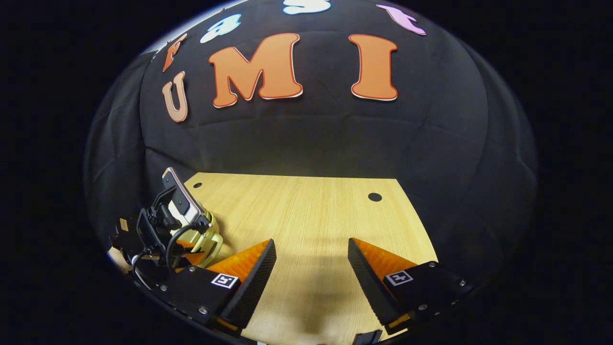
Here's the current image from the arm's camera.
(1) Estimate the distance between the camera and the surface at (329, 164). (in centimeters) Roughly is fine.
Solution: 62 cm
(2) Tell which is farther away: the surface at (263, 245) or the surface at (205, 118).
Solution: The surface at (205, 118)
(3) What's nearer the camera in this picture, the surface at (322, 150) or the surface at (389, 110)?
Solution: The surface at (389, 110)
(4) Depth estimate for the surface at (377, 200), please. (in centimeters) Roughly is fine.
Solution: 51 cm
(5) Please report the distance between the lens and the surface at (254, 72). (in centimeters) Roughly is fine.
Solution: 38 cm
